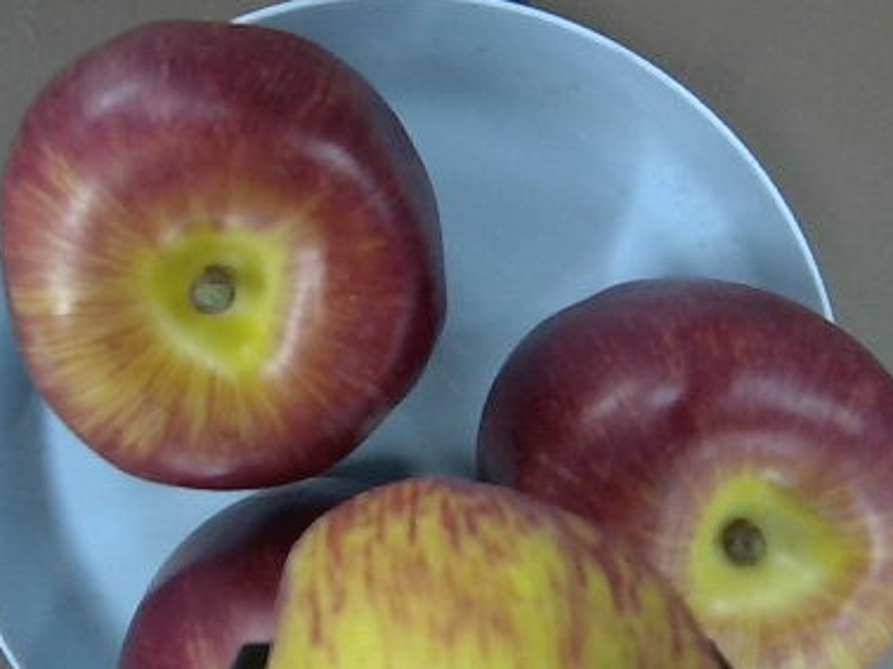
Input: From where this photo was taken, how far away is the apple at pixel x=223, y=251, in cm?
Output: I'd estimate 16.7 cm.
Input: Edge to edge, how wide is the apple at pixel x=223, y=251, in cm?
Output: Probably around 6.8 cm.
